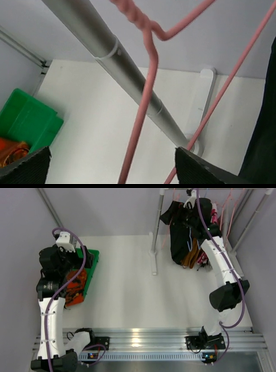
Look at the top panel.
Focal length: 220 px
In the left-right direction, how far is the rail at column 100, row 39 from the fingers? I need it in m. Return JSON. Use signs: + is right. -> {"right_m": -0.006}
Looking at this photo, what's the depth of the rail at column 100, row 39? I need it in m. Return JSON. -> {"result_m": 0.138}
